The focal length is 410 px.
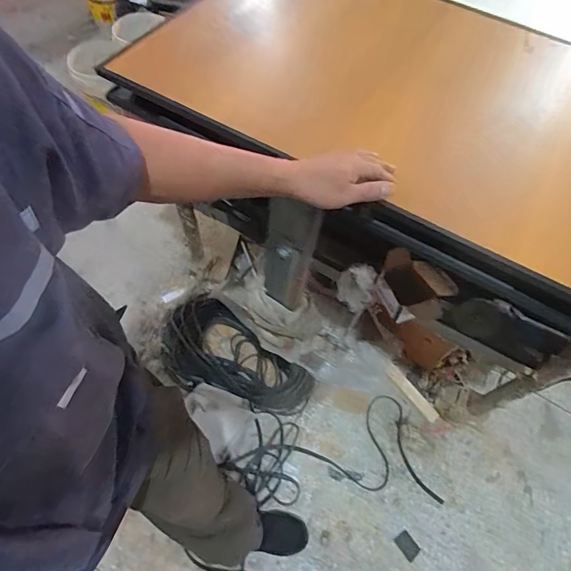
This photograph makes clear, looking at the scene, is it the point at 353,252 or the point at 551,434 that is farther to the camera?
the point at 551,434

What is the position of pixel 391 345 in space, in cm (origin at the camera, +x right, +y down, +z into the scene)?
(38.2, 21.8, 146.1)

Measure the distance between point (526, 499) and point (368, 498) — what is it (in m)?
0.504

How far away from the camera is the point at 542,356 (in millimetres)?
962

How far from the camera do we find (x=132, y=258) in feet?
5.363

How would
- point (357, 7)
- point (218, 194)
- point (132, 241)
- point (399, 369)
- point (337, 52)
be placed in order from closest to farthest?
point (218, 194) → point (357, 7) → point (337, 52) → point (399, 369) → point (132, 241)

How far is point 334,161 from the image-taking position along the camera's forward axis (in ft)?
1.596

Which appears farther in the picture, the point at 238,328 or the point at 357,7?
the point at 238,328

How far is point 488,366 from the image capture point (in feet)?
4.857

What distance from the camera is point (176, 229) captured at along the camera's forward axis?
1.814 meters

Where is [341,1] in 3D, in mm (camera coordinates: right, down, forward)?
(142, -718, 1026)

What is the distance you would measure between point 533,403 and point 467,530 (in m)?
0.507

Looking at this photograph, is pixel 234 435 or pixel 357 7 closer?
pixel 357 7

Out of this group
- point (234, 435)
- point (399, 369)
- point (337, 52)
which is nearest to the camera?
point (337, 52)

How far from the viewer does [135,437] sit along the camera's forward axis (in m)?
0.518

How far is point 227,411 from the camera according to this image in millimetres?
1354

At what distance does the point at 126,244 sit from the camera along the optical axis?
1655 millimetres

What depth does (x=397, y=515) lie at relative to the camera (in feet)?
4.145

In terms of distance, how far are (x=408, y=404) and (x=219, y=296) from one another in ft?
2.579

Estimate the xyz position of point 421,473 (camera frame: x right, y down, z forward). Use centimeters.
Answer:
(44.3, 61.1, 131.8)

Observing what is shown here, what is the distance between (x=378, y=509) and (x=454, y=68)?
4.113ft

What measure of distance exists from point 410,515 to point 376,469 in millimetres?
159

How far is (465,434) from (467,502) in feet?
0.683
